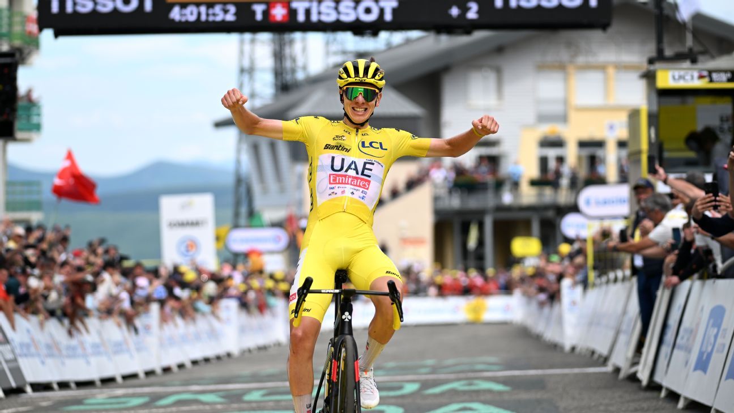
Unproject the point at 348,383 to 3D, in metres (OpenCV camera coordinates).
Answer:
(-0.11, 1.04, 7.28)

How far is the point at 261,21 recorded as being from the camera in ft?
50.3

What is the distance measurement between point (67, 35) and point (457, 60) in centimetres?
4652

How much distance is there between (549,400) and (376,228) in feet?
149

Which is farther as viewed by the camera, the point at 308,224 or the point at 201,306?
the point at 201,306

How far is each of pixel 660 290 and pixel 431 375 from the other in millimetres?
3480

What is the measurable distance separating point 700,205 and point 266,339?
21.9 m

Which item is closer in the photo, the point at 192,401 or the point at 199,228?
the point at 192,401

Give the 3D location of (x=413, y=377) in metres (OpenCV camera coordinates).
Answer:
(0.58, 2.10, 15.21)

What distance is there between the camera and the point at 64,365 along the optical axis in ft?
54.4

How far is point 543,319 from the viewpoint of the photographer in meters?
28.7

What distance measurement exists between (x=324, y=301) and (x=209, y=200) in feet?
72.1

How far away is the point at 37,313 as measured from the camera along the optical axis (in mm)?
16188

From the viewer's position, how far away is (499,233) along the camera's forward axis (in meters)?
63.7

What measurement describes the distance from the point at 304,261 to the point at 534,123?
5551 cm

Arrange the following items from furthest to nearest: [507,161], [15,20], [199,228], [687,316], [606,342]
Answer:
1. [507,161]
2. [15,20]
3. [199,228]
4. [606,342]
5. [687,316]

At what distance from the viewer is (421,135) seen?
198 ft

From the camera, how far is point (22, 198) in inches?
1797

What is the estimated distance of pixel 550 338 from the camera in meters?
26.4

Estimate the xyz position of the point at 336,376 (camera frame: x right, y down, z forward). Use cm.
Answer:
(-18, 102, 742)

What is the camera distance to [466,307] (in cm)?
4422

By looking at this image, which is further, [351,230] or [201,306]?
[201,306]

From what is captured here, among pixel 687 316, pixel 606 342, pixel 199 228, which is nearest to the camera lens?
pixel 687 316
